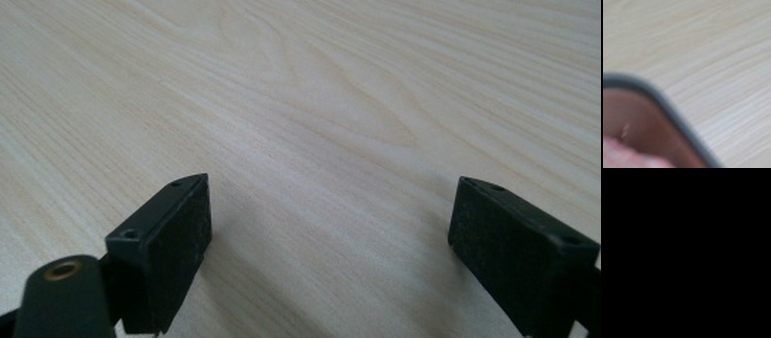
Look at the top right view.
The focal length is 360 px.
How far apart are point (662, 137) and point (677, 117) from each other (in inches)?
0.97

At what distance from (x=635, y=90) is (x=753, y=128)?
0.459 feet

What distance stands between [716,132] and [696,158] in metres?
0.108

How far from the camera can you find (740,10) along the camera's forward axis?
444 millimetres

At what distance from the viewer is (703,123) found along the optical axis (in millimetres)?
330

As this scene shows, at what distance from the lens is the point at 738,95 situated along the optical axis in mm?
358

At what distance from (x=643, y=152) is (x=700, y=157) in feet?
0.216

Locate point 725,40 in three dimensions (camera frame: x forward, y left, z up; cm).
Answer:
(40.6, -4.3, 4.7)

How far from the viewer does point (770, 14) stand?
0.449 m

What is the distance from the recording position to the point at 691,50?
1.274ft

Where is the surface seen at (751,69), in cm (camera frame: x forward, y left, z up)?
(38.4, -7.0, 1.5)

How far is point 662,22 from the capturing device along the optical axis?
0.410 meters

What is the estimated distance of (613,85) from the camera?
239 millimetres

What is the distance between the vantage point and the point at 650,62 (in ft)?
1.213

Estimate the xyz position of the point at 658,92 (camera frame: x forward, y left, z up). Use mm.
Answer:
(234, 18, -6)

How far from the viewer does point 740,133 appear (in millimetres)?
328
